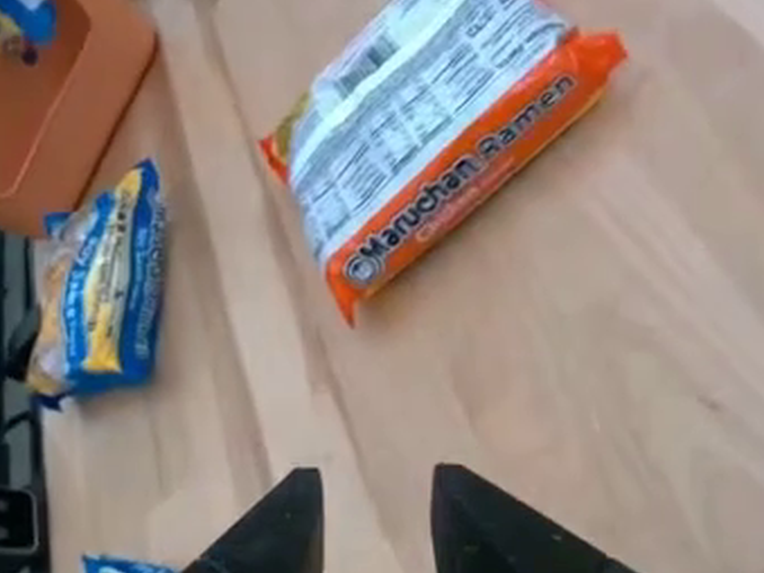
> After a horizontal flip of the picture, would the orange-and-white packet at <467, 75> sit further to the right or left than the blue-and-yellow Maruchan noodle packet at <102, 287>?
left
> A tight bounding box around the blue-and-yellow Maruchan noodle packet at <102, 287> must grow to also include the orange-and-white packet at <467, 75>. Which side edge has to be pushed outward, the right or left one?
right
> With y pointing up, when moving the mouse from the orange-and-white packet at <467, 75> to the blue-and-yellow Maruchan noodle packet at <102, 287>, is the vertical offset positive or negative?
negative
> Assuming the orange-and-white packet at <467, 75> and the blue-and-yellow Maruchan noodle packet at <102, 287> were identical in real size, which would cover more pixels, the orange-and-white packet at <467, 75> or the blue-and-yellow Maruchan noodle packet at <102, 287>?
the orange-and-white packet
